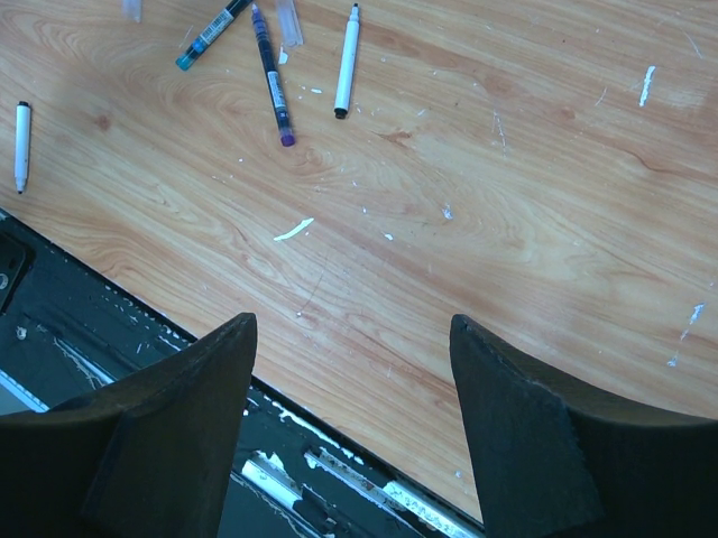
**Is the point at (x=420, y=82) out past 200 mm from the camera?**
yes

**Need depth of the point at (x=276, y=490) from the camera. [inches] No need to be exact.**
Around 12 in.

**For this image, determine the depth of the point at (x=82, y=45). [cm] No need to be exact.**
It's roughly 39 cm from the lens.

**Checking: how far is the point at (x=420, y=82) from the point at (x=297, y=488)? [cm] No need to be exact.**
30 cm or so.

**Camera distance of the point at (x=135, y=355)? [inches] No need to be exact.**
It's about 14 in away.

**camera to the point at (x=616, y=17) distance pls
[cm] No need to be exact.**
Somewhere near 28 cm.

